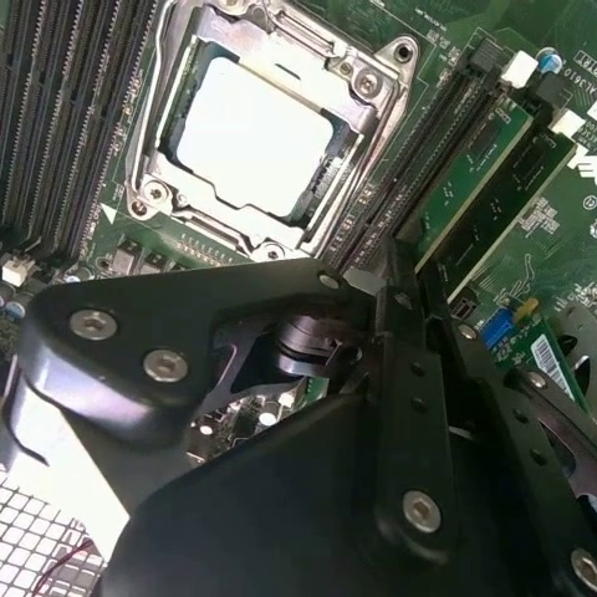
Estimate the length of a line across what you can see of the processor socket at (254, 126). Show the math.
True size ≈ 7.8 cm
Opposite edges: (147, 96), (379, 161)
Size in the image = sqrt((379 - 147)^2 + (161 - 96)^2) = 241 px
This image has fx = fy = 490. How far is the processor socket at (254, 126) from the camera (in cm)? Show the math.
Depth = focal length * true size / size in the image = 490 * 7.8 / 241 = 15.9 cm
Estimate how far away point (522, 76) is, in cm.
13.6
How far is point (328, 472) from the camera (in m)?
0.073
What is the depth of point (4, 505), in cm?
19.2
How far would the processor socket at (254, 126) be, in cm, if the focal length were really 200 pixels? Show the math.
Depth = focal length * true size / size in the image = 200 * 7.8 / 241 = 6.5 cm
